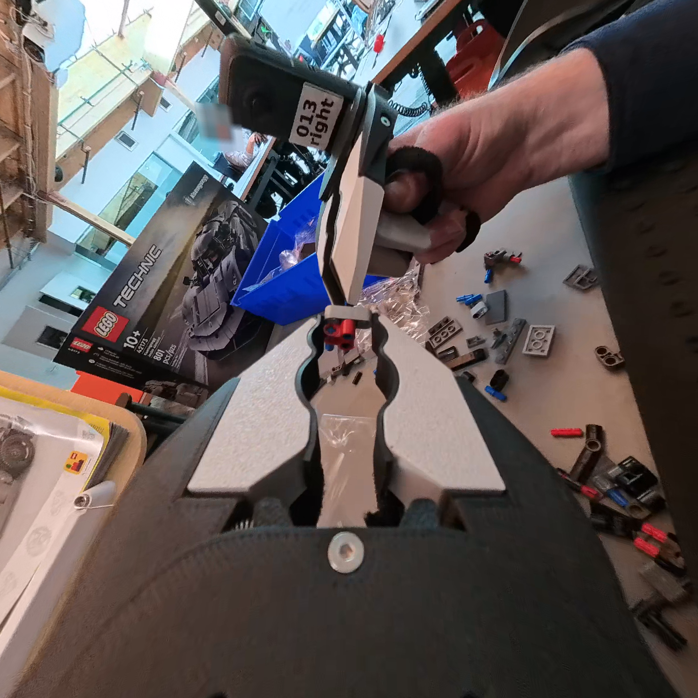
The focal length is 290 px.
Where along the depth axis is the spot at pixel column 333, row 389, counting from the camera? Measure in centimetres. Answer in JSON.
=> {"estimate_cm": 36.9}
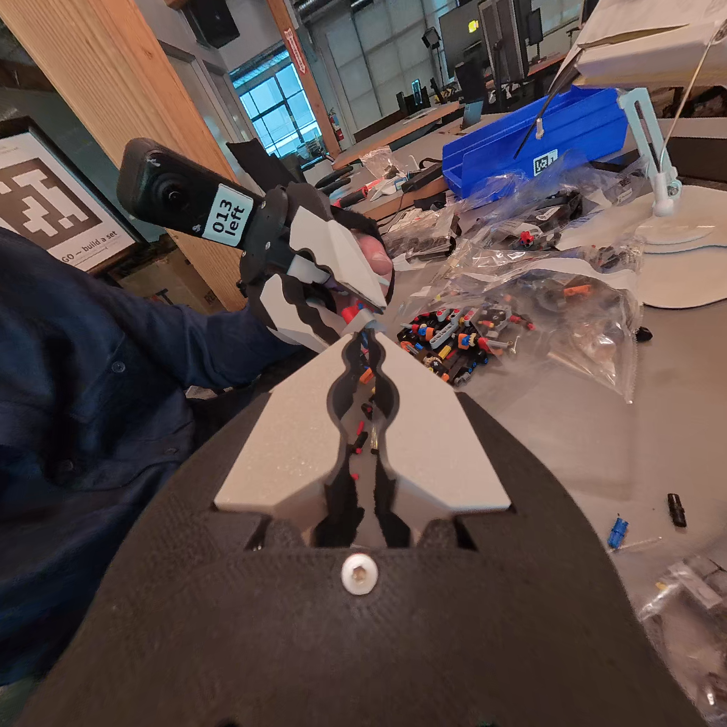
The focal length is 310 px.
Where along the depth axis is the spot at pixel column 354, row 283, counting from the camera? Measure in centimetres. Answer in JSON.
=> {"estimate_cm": 15.1}
